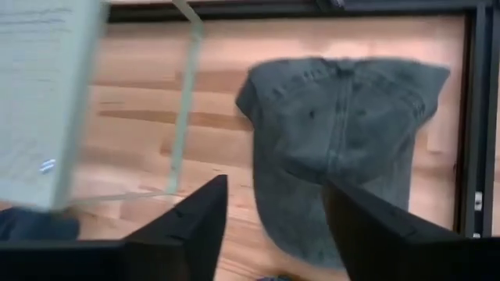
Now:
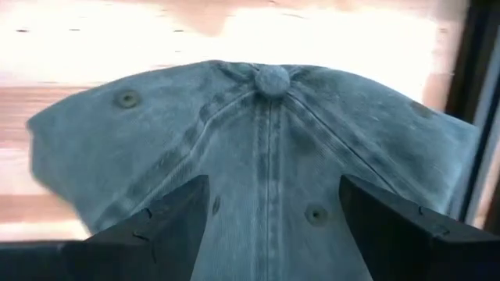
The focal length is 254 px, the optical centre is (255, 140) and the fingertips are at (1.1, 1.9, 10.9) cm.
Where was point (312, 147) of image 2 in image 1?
[362, 87]
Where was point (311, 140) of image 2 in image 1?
[362, 84]
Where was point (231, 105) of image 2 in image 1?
[324, 75]
